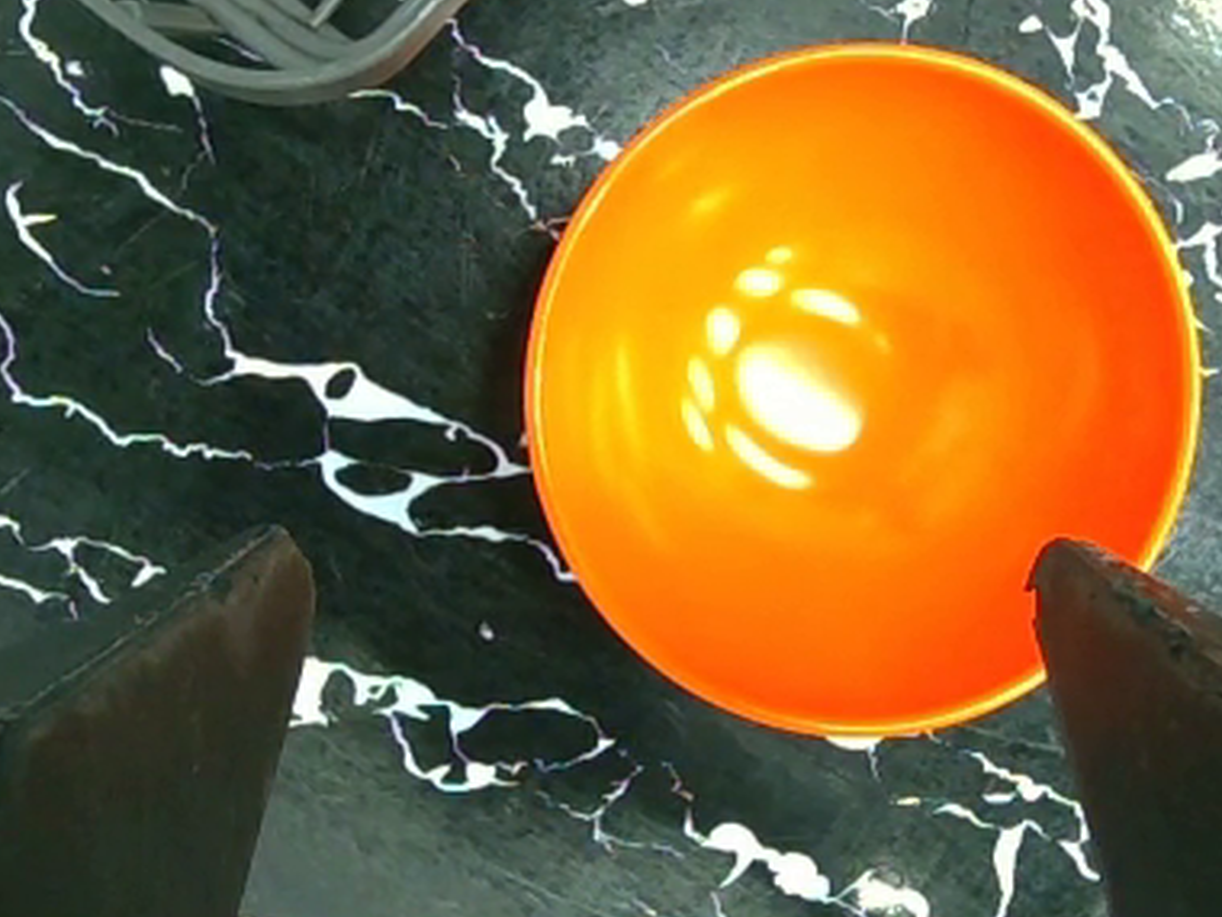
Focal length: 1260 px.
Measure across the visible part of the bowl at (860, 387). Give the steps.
Real size ≈ 11.2 cm
Edge pixels: (622, 635), (1095, 135)
Apparent size = √((1095 − 622)² + (635 − 135)²) = 688 px
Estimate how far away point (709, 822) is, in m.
0.261
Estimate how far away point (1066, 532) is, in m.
0.221
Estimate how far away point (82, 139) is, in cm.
23.6
